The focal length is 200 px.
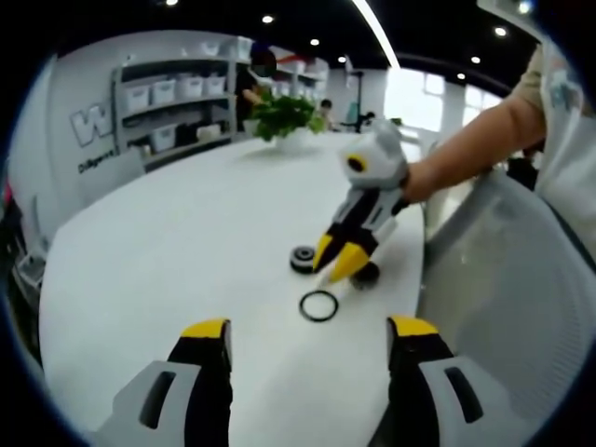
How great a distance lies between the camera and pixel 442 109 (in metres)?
3.24

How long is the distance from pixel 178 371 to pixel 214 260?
0.827ft

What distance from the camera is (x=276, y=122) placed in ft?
2.48

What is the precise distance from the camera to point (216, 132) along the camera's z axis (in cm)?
216.7

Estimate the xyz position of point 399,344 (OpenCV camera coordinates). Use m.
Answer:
(0.046, 0.055, 0.075)

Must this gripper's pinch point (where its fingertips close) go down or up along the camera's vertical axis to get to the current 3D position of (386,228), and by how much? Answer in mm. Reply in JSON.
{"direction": "up", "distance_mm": 58}

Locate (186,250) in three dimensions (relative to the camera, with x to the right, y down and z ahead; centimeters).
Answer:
(-20.5, 3.9, 30.1)

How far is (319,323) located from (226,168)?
687mm

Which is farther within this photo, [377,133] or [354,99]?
[354,99]

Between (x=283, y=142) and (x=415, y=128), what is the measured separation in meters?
4.59

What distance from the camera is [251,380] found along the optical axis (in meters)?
0.15

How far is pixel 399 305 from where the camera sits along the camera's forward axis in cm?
21.7

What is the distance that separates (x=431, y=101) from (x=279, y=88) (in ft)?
11.88

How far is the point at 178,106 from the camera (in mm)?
1617

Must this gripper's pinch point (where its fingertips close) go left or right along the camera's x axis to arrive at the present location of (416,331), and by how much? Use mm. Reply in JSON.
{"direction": "right", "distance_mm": 55}

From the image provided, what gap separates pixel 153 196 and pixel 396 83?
17.584 ft

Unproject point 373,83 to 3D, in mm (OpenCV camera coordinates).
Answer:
(1751, -3646, 3758)

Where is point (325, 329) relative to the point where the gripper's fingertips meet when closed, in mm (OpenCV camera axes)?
(20, 53, 83)

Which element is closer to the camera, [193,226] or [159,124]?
[193,226]

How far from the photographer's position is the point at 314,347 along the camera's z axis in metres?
0.18

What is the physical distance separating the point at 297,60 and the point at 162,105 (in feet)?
8.61

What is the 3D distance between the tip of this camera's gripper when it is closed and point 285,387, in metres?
0.10

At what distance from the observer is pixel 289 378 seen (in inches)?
5.92

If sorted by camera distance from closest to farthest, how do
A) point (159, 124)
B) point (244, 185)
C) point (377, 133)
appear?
1. point (377, 133)
2. point (244, 185)
3. point (159, 124)

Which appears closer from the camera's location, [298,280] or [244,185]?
[298,280]

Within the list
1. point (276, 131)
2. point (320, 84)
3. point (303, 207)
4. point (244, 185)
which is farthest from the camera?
point (320, 84)

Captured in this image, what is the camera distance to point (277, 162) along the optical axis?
747 millimetres
